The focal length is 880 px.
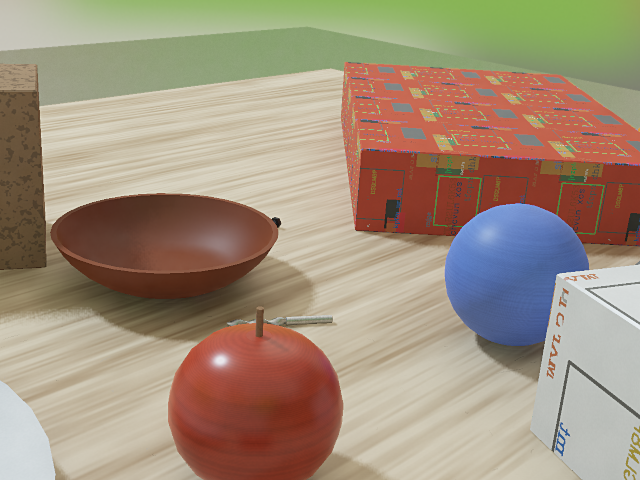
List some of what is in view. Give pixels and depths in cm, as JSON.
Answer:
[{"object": "box", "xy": [485, 151], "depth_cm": 54.5}, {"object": "bowl", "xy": [164, 243], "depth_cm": 49.8}]

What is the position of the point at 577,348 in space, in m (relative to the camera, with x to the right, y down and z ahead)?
(0.093, 0.039, 0.319)

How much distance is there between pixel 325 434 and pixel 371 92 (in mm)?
445

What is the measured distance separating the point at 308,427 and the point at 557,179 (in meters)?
0.315

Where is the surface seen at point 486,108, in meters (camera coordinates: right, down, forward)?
(0.125, -0.099, 0.663)

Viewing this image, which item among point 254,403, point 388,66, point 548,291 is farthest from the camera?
point 388,66

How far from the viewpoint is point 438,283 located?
0.484m

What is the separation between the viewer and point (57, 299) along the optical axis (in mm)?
436

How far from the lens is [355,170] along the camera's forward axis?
1.898ft

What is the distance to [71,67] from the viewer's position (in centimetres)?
457.1

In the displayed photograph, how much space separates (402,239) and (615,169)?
0.137 m

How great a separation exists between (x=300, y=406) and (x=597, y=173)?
328 mm

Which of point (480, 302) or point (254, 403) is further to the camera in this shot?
point (480, 302)

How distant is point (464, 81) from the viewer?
2.497 ft

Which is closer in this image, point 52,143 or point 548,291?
point 548,291

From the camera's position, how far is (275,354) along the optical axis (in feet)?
0.939

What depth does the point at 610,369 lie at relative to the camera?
0.303m

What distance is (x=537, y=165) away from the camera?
0.538 m
